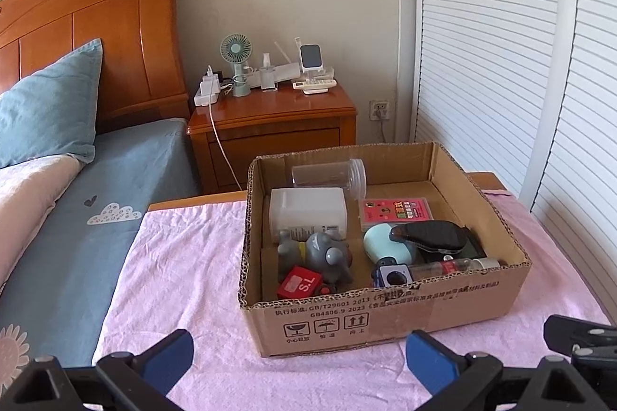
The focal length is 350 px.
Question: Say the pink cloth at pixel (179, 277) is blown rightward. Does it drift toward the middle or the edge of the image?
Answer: the middle

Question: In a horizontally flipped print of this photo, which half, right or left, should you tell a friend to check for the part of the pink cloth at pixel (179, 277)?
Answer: right

